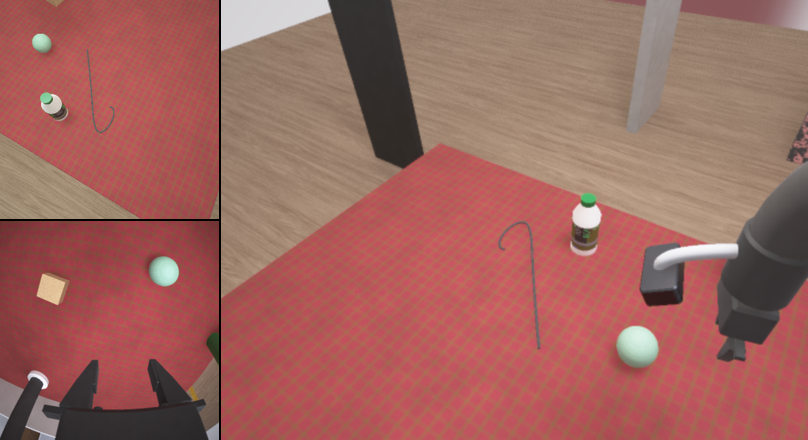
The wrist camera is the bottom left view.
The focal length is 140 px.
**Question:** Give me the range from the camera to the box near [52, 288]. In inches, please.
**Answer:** 11.2 in or so.

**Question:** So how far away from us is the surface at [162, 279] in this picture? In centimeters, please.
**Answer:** Roughly 24.1 cm.

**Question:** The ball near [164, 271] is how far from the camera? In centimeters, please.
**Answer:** I'd estimate 22.9 cm.

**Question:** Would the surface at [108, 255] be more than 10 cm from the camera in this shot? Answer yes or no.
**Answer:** yes

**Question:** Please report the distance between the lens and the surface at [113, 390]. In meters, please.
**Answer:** The surface at [113, 390] sits about 0.480 m away.

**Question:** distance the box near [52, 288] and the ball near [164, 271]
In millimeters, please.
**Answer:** Roughly 243 mm.

